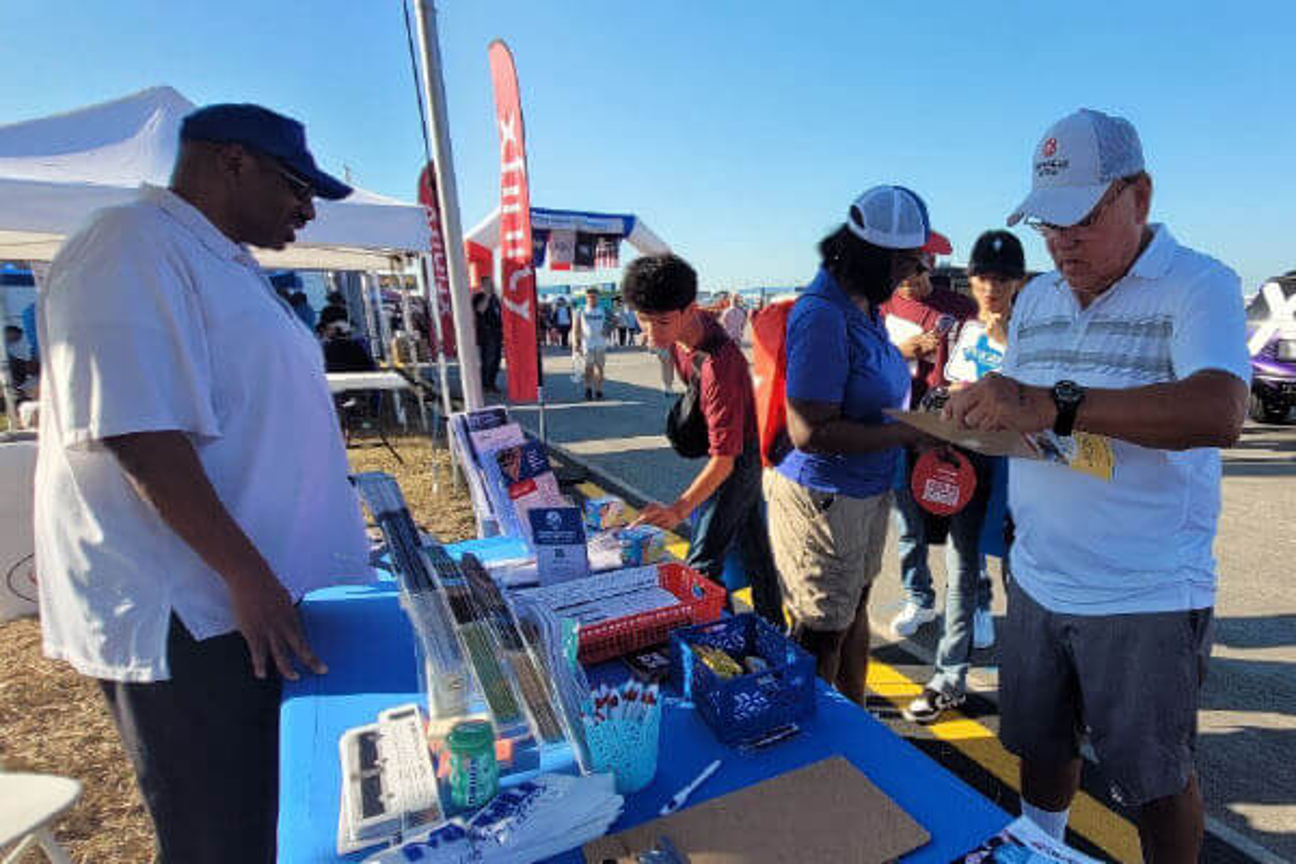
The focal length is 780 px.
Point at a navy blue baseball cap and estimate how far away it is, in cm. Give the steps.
Location: (262, 141)
Edge pixels: (195, 111), (351, 189)
Size in the image = sqrt((351 - 195)^2 + (189 - 111)^2) = 174 px
Physical size ≈ 27.6 cm
Distance from the camera = focal length * physical size / size in the image = 780 * 27.6 / 174 = 123.7 cm
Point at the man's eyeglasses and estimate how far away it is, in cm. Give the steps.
Location: (1087, 219)
Edge pixels: (1040, 232), (1132, 184)
Size in the image = sqrt((1132 - 1040)^2 + (232 - 184)^2) = 104 px
Physical size ≈ 18.2 cm
Distance from the camera = focal length * physical size / size in the image = 780 * 18.2 / 104 = 136.5 cm
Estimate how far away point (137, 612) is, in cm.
116.9
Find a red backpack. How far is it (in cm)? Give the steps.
Location: (772, 379)
Edge pixels: (770, 467), (772, 303)
Size in the image = sqrt((772 - 770)^2 + (467 - 303)^2) = 164 px
Physical size ≈ 40.7 cm
Distance from the camera = focal length * physical size / size in the image = 780 * 40.7 / 164 = 193.6 cm
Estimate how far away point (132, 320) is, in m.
1.08
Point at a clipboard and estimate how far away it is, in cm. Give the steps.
Location: (970, 435)
Edge pixels: (884, 411), (1044, 454)
Size in the image = sqrt((1044 - 884)^2 + (454 - 411)^2) = 166 px
Physical size ≈ 26.1 cm
Distance from the camera = focal length * physical size / size in the image = 780 * 26.1 / 166 = 122.6 cm
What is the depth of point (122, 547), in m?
1.16
